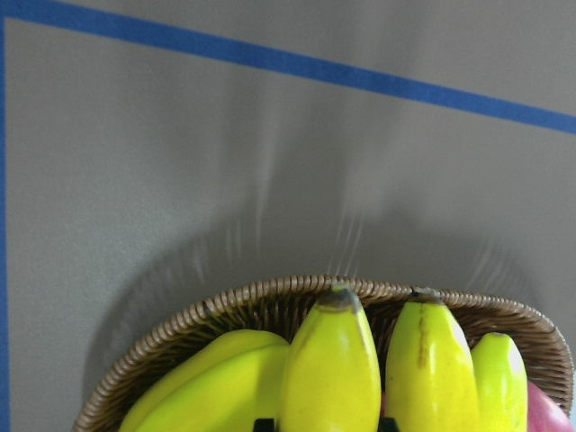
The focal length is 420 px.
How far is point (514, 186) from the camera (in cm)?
26.0
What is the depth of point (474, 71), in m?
0.228
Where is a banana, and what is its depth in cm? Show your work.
Pixel: (330, 387)
Edge pixels: (287, 358), (376, 358)
Apparent span = 376 − 287 = 89 px
Real span ≈ 3.3 cm
Distance from the camera = focal length × real span / apparent span = 420 × 3.3 / 89 = 15.6 cm
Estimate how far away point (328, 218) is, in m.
0.235
